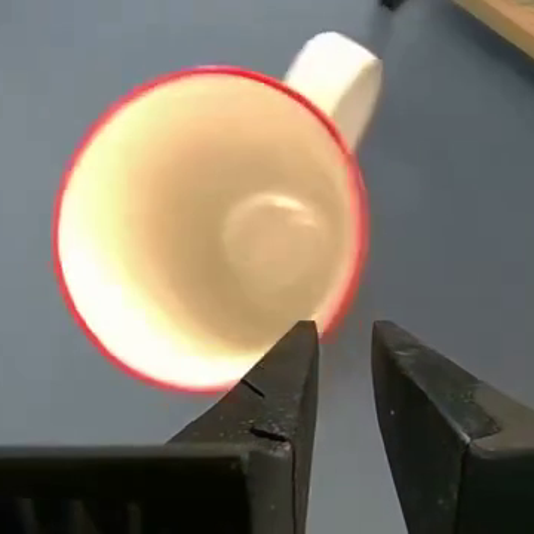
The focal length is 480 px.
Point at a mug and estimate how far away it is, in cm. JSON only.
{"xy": [208, 223], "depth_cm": 17.6}
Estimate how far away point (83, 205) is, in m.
0.140
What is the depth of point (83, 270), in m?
0.139
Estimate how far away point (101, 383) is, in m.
0.251
